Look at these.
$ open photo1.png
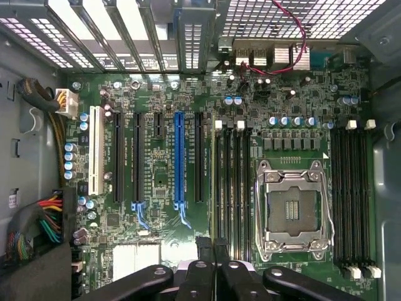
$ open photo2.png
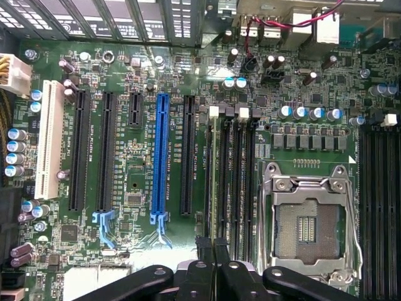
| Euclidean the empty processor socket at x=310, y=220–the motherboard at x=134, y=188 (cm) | 14.0 |
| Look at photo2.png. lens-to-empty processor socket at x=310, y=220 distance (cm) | 19.4 |
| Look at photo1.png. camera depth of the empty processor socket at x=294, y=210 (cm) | 25.2 |
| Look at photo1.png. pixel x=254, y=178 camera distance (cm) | 25.3 |
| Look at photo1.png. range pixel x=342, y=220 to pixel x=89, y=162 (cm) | 26.2 |
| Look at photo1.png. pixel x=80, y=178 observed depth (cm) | 24.7 |
